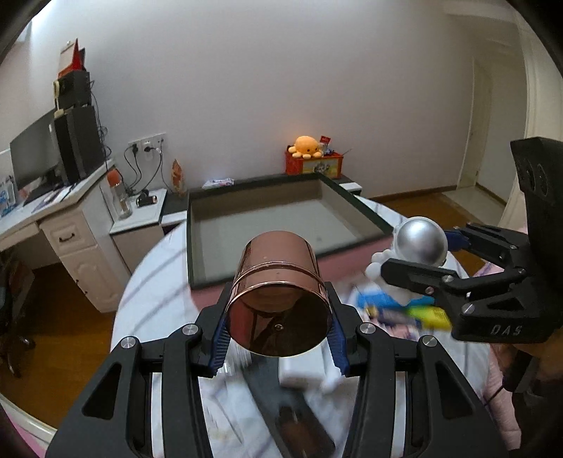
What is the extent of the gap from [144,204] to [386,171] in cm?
193.9

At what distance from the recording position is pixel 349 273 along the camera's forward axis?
0.951 feet

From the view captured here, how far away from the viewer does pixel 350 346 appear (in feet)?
0.229

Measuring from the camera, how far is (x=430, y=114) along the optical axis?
60.85 inches

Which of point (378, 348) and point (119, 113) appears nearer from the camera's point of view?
point (378, 348)

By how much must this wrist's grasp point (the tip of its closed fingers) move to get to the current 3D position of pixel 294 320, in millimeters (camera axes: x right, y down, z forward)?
(8, 1, -48)

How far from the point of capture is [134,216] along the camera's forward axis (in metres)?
0.965

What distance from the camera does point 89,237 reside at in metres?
0.701

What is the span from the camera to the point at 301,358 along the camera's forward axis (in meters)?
0.174

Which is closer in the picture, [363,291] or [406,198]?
[363,291]

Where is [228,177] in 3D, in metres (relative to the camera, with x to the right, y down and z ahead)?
(-0.307, -0.352, 1.351)

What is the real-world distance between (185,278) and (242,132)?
1.150 metres

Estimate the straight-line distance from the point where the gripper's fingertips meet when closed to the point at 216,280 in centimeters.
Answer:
10.8

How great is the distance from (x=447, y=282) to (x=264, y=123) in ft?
4.415

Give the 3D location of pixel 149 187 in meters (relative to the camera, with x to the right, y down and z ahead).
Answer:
(-0.801, -0.281, 1.188)

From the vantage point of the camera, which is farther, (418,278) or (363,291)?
(363,291)

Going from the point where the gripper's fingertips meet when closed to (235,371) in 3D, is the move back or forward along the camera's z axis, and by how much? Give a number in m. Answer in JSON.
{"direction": "forward", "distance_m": 0.053}

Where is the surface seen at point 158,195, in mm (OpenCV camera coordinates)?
(-704, -219, 1150)

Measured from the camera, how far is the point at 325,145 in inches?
54.95

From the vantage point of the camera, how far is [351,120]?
4.545 feet

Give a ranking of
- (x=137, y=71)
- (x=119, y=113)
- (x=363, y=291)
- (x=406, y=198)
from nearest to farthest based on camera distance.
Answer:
(x=363, y=291) < (x=137, y=71) < (x=119, y=113) < (x=406, y=198)

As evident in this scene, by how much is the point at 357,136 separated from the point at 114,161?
1.704 meters

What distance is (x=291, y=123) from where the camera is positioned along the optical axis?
128.0 cm

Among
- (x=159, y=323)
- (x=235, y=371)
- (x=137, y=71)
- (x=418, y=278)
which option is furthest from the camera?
(x=137, y=71)

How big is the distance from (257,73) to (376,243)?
4.047ft

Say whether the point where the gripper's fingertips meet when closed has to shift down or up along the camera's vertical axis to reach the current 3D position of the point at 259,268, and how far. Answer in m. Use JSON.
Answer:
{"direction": "up", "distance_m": 0.019}

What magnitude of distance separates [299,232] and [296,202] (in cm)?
10.5
